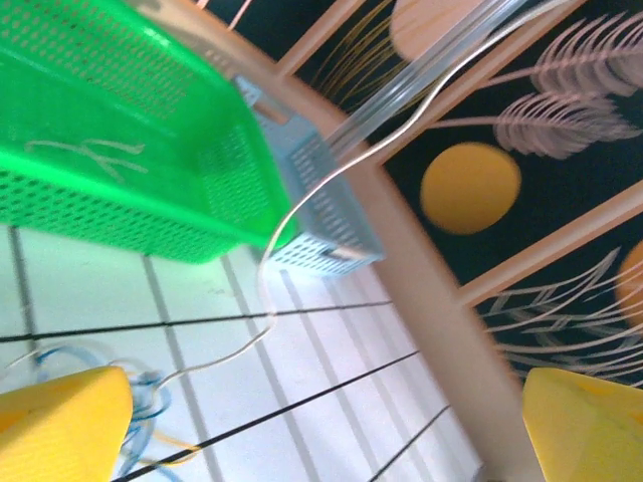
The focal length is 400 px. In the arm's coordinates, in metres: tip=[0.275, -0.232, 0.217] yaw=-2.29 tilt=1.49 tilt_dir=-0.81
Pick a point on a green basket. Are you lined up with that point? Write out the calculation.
Green basket: at (121, 151)
Spot straight below the gripper: below the picture
Offset right in the picture ≈ -0.097 m
Offset up in the picture ≈ 0.329 m
Picture right, in the arm's axes = (cos(yaw), sin(yaw)) = (cos(-2.29), sin(-2.29)) = (-0.659, -0.752)
Picture up, in the arm's axes = (-sin(yaw), cos(yaw)) = (0.752, -0.659)
Move = offset right × picture right + offset up × picture up = -0.097 × (-0.659, -0.752) + 0.329 × (0.752, -0.659) = (0.311, -0.144) m
Goal = tip + move = (0.275, -0.232) + (0.311, -0.144) = (0.586, -0.376) m
Distance to move = √(0.311² + (-0.144)²) = 0.343 m
Lined up (within 0.02 m)? 0.343 ≥ 0.02, so no
